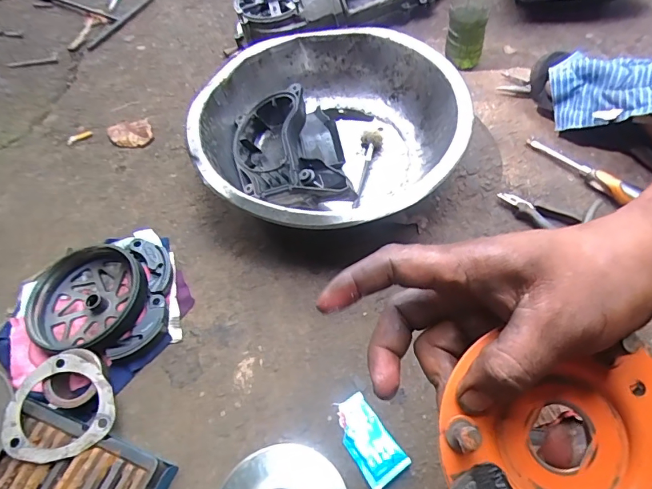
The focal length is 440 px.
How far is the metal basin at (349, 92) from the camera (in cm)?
59.9
